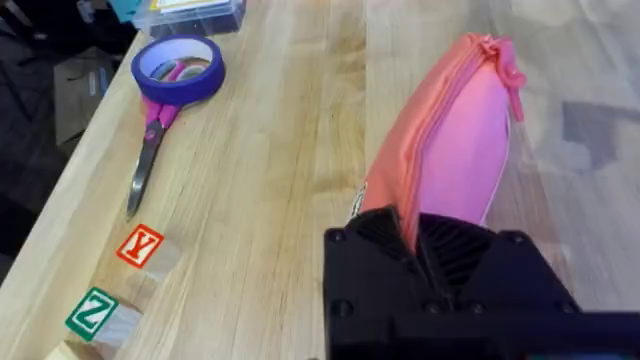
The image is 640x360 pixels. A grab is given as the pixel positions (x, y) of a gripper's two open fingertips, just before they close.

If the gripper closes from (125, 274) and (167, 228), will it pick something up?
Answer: Yes

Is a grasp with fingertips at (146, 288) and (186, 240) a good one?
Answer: Yes

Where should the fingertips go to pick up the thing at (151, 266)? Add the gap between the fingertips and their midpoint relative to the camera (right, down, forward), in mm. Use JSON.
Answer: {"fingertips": [[123, 283], [181, 226]], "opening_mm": 62, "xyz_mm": [-136, 58, 302]}

